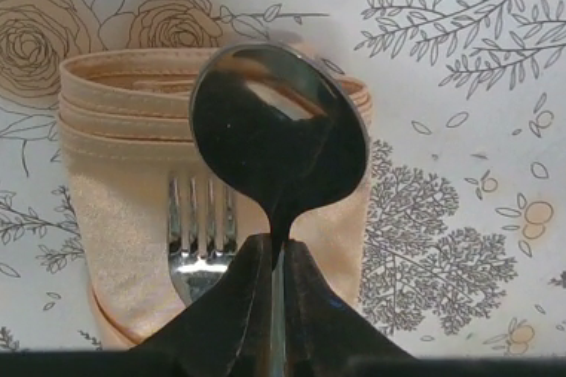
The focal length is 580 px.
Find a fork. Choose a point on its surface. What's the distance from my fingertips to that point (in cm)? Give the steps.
Where the fingertips would meet: at (277, 253), depth ≈ 14.9 cm
Fork: at (196, 270), depth ≈ 19.3 cm
Ahead = object depth − fingertip depth = 19.3 − 14.9 = 4.4 cm
Right of the fingertips ≈ -2.7 cm
Down from the fingertips ≈ 1.1 cm
Total distance = √(ahead² + right² + down²) = √(4.4² + (-2.7)² + 1.1²) = 5.3 cm
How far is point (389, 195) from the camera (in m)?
0.202
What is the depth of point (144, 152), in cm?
16.3
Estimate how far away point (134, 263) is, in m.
0.193
